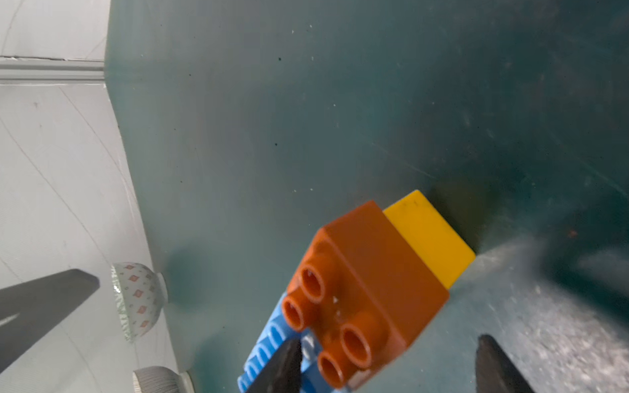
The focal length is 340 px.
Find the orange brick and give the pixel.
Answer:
(370,283)

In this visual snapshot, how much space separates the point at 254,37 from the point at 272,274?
0.154 m

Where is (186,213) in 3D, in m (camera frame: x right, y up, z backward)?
(-0.138, -0.016, -0.416)

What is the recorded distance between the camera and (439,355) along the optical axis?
140mm

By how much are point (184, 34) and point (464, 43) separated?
0.302 metres

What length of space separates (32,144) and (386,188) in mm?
807

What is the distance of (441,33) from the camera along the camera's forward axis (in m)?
0.111

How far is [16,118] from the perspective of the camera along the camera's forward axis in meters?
0.730

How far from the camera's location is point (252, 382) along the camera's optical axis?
9.2 centimetres

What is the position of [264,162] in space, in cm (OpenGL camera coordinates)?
(-3.2, 2.3, -24.0)

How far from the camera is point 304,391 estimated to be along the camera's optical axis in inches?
3.95

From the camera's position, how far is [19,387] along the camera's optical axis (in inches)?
26.04

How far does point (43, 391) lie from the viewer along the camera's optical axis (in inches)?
26.43

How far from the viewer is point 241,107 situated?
0.257 m

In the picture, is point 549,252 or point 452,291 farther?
point 452,291

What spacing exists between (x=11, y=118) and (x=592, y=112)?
906 mm

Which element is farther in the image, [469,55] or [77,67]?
[77,67]
